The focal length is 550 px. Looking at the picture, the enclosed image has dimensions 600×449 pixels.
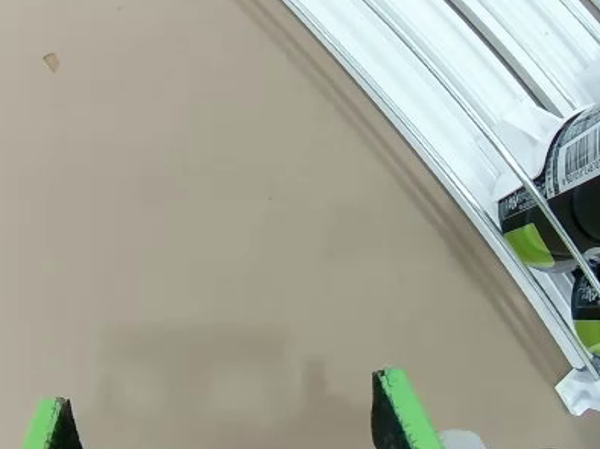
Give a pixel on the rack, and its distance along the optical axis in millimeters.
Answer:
[403, 28], 263 millimeters

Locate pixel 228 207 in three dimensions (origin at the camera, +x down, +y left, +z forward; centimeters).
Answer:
(-0.8, 3.3, 25.4)

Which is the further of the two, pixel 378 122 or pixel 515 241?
pixel 378 122

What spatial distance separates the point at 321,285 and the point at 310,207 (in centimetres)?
3.7

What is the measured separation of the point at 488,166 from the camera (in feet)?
0.826

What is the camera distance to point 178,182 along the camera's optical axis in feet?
0.837

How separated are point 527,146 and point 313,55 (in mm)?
113

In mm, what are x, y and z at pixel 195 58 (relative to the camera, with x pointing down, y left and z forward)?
(-84, 51, 265)

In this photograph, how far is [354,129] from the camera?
0.261 m

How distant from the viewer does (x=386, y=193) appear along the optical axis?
25.7 cm

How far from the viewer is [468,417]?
0.243 meters

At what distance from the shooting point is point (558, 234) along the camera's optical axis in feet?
0.628

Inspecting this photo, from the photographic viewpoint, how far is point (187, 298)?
24.8 cm

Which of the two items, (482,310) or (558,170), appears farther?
(482,310)

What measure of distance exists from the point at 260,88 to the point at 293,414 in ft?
0.509

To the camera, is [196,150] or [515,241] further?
[196,150]

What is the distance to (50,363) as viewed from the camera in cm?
24.2

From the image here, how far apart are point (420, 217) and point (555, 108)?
93mm
